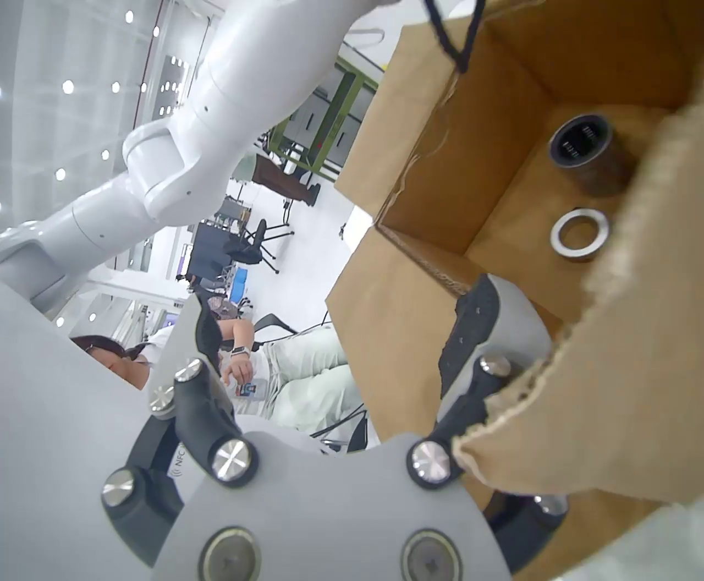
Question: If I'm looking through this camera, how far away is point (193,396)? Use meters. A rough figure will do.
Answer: 0.07 meters

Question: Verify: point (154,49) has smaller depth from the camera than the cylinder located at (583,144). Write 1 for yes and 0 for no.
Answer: 0

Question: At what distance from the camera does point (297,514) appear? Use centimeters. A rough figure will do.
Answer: 5 centimeters

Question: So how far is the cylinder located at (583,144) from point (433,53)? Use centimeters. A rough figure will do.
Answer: 19 centimeters

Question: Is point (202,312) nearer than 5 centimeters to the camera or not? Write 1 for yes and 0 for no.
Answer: 0

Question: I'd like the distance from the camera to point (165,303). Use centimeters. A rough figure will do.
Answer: 522 centimeters

